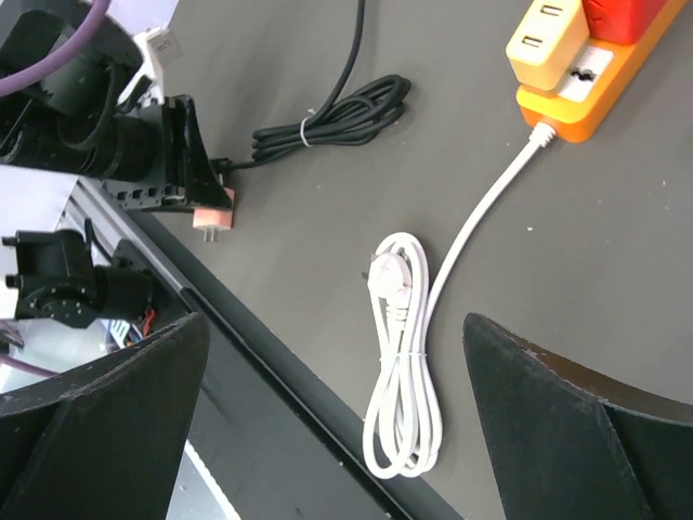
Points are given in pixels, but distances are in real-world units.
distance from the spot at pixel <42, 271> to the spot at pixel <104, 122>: 20 centimeters
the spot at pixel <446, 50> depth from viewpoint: 35 centimeters
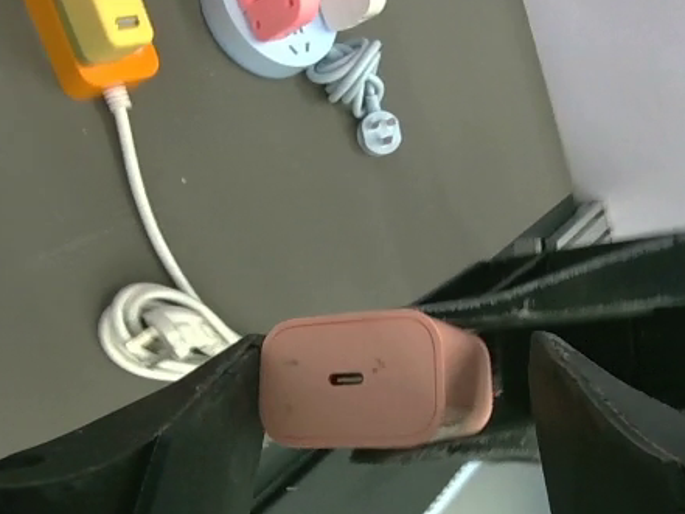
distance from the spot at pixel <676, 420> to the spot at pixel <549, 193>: 68 centimeters
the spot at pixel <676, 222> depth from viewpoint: 75 centimeters
